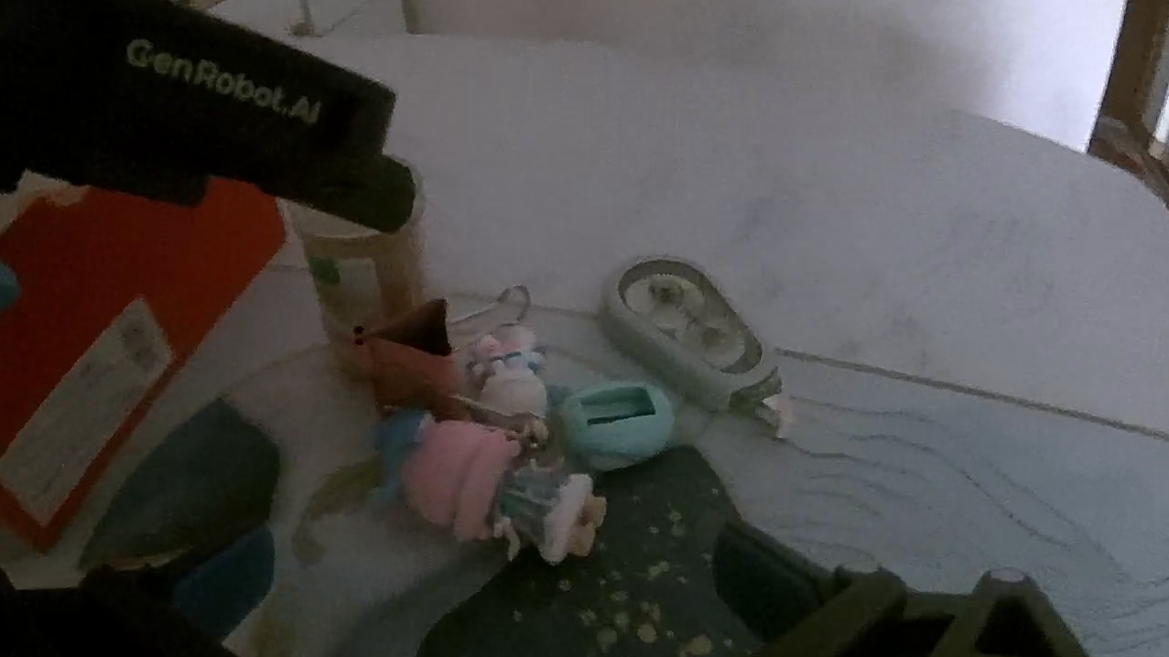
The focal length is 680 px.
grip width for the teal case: 4.0 cm
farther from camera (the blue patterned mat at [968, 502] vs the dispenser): The dispenser
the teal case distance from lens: 21.1 cm
